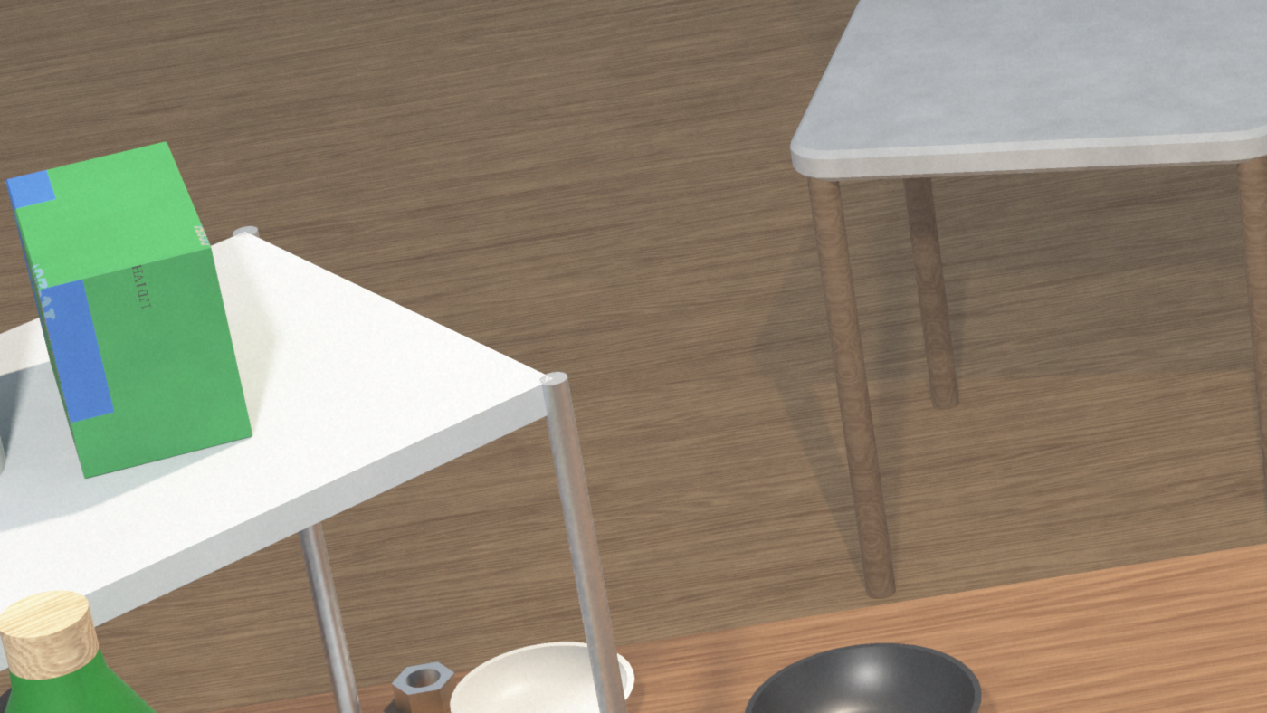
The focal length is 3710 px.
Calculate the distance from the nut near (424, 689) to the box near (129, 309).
roughly 0.40 m
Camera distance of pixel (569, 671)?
roughly 1.72 m
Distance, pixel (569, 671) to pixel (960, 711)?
roughly 0.20 m
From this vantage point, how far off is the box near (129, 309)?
roughly 1.36 m
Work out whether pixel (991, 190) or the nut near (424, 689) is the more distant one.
pixel (991, 190)
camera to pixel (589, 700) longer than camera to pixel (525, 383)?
yes
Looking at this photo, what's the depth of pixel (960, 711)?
roughly 1.63 m
